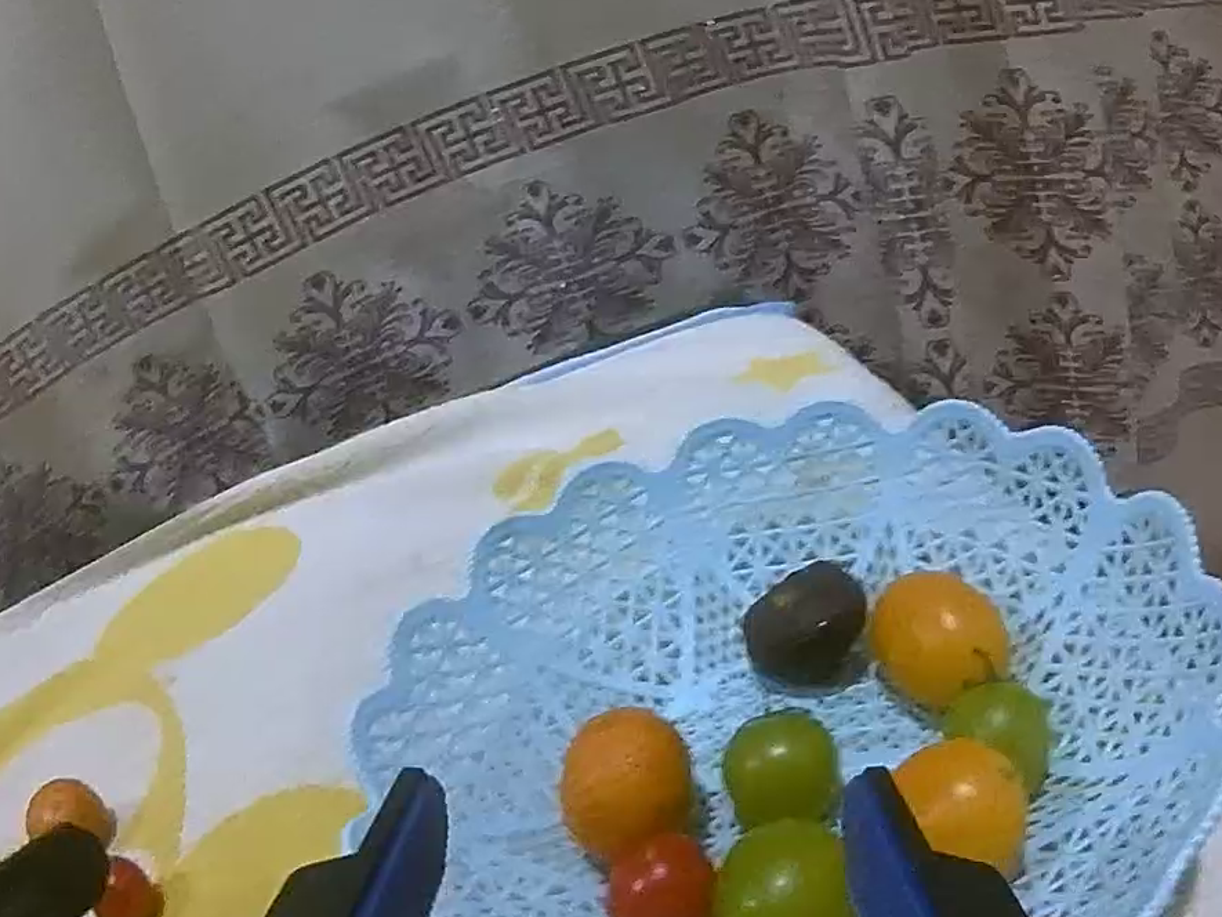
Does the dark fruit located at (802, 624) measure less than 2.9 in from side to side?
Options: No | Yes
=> Yes
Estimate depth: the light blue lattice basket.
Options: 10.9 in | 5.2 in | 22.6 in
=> 10.9 in
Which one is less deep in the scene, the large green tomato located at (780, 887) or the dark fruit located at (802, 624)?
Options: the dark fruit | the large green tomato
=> the large green tomato
